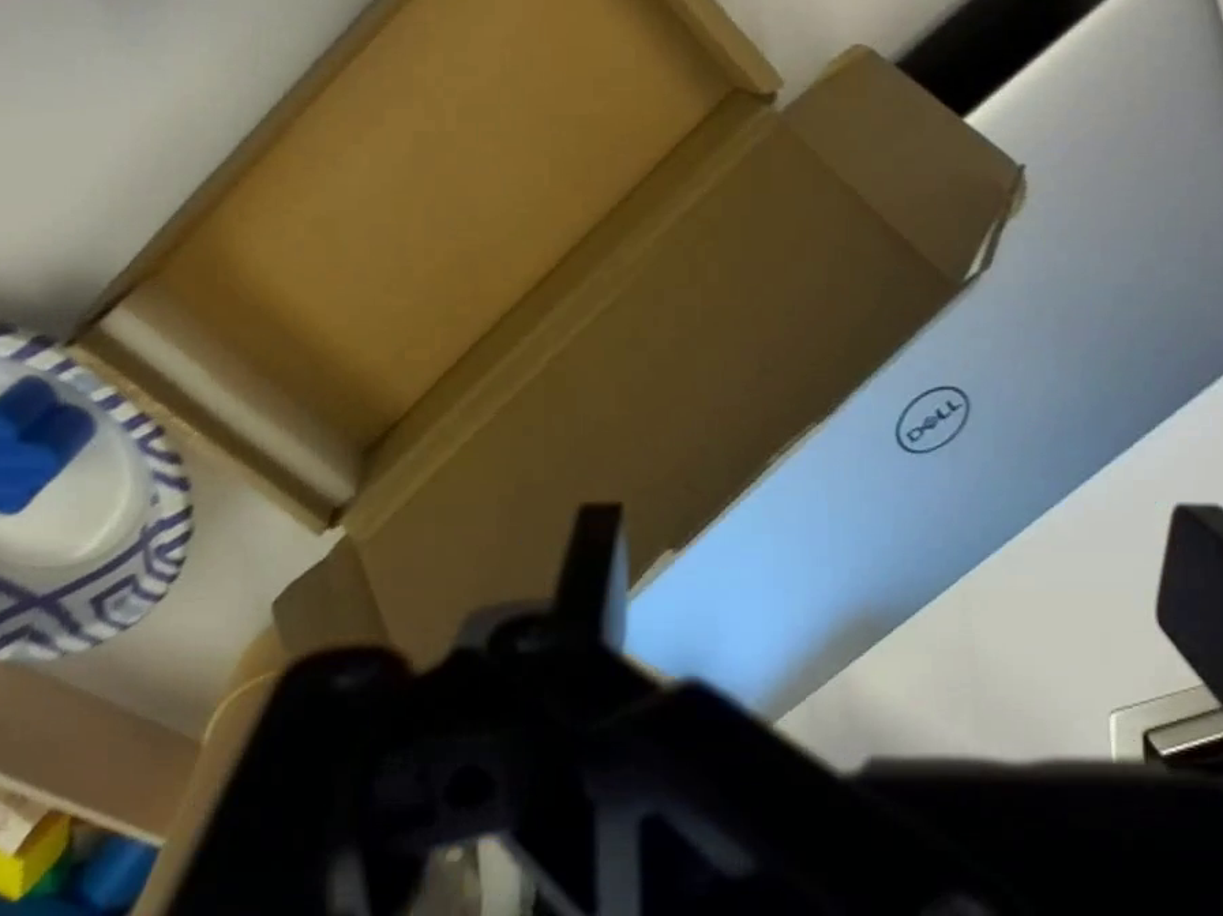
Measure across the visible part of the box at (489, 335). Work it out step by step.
Real size ≈ 24.8 cm
Opposite edges: (314, 523), (755, 51)
Size in the image = √((755 - 314)² + (523 - 51)²) = 646 px
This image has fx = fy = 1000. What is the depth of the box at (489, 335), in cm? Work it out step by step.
Depth = focal length · real size / size in the image = 1000 · 24.8 / 646 = 38.4 cm
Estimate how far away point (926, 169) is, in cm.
30.8
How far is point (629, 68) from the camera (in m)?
0.40
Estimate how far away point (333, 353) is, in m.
0.42
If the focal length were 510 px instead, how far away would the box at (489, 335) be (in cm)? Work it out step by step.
Depth = focal length · real size / size in the image = 510 · 24.8 / 646 = 19.6 cm
